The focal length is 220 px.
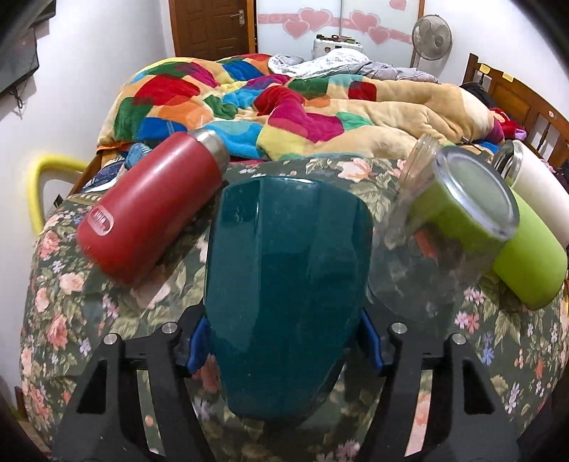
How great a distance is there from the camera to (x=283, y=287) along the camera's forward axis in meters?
0.068

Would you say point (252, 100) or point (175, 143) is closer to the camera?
point (175, 143)

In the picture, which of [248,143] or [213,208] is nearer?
[213,208]

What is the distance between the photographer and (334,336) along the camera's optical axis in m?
0.070

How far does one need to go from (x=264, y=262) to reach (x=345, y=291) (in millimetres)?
30

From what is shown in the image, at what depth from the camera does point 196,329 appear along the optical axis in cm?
7.6

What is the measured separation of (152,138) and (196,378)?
1.429ft

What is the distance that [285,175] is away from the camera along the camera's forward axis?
185 millimetres

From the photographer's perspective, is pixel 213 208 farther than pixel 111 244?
Yes

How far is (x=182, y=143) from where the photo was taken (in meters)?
0.130

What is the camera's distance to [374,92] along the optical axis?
0.491 metres

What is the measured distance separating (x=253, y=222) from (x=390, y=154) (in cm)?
38.5

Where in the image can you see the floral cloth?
(71,302)

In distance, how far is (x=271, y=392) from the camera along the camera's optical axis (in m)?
0.066

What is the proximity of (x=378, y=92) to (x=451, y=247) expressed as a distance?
603 mm

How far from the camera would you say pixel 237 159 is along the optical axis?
1.230 feet

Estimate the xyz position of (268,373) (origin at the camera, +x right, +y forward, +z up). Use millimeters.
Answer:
(-6, 66, -52)

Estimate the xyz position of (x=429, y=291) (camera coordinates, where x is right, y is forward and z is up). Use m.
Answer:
(0.076, 0.094, -0.033)
